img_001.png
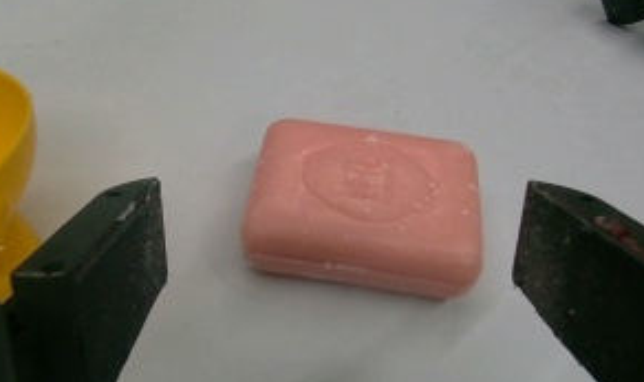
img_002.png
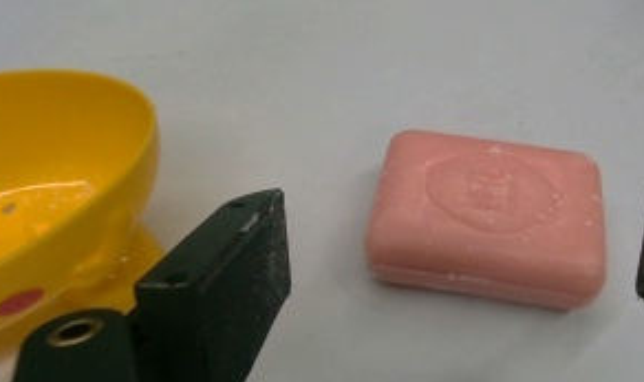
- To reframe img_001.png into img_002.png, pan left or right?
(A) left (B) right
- (A) left
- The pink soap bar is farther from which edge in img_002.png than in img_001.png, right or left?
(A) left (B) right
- (A) left
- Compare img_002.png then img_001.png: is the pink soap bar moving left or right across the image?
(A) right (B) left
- (B) left
